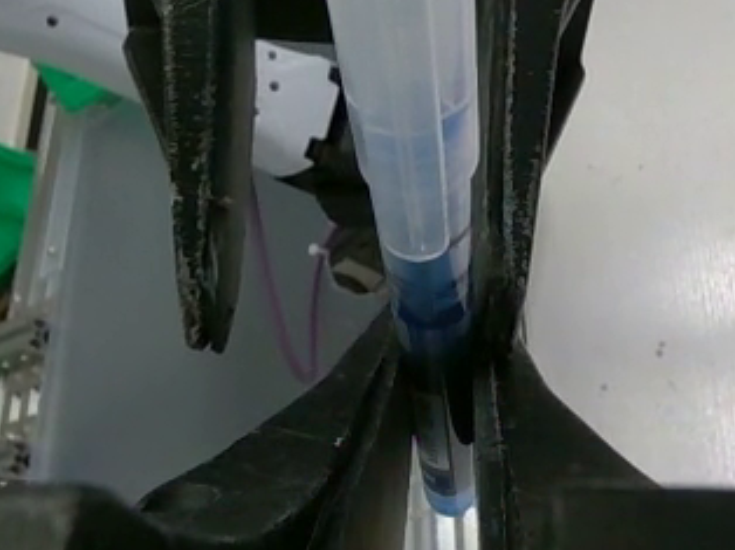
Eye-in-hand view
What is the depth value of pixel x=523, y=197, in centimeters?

11.7 cm

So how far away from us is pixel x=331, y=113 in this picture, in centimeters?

52.0 cm

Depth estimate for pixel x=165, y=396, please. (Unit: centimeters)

78.6 cm

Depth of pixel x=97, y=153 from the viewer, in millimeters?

986 mm

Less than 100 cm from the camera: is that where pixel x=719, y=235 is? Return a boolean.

true

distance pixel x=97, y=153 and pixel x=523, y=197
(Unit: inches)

36.5 in

